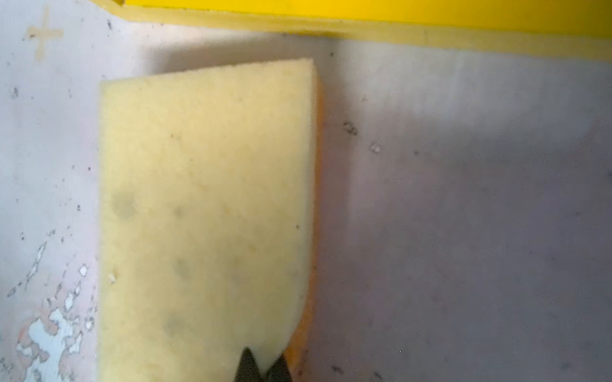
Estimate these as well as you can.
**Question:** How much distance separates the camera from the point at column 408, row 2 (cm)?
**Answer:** 8.5

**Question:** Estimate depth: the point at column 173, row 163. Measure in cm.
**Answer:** 8.9

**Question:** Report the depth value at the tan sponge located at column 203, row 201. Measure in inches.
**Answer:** 3.5

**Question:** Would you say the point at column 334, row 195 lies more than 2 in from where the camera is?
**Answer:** yes

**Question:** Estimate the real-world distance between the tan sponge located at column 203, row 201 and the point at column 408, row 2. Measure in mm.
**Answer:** 72

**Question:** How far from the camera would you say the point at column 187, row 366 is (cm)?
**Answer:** 8.8

